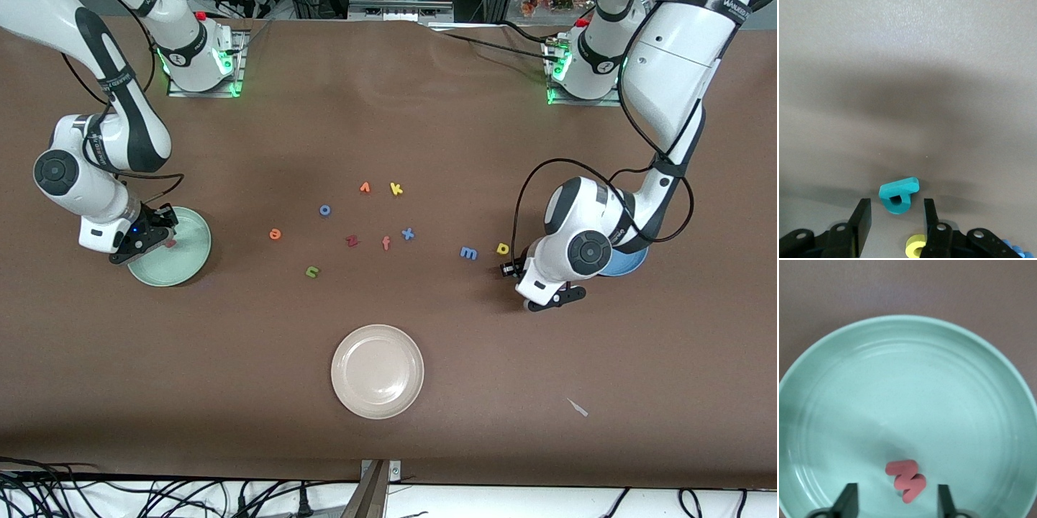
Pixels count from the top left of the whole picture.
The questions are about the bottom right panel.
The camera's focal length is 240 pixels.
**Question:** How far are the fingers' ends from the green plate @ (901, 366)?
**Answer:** I estimate 9.2 centimeters.

